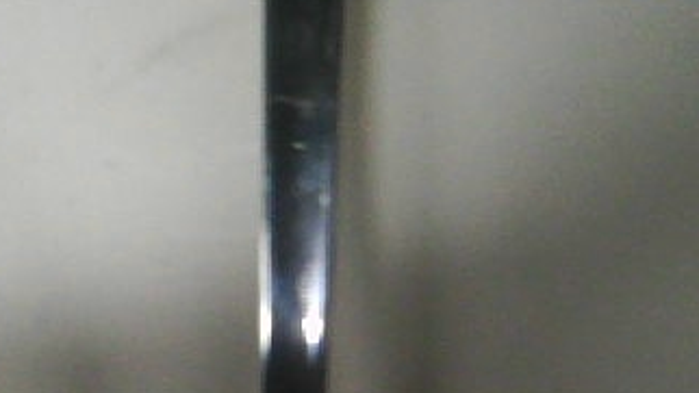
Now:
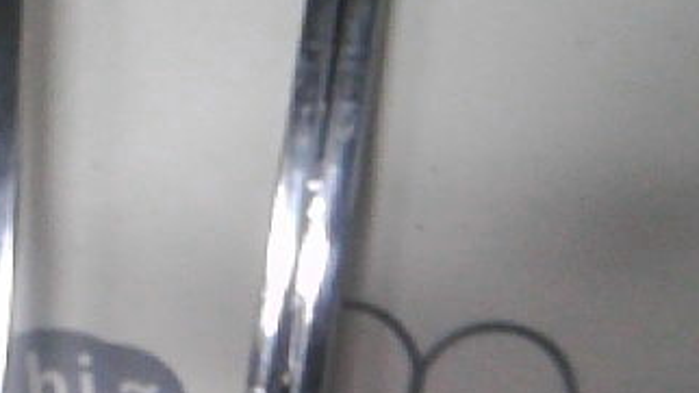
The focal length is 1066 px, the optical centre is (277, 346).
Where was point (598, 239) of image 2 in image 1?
out of view
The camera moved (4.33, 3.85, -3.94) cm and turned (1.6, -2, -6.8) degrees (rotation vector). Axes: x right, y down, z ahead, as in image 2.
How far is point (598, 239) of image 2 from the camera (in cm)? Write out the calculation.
Same point in image 1: out of view, so can't triangulate
Depth ~ 14.6 cm
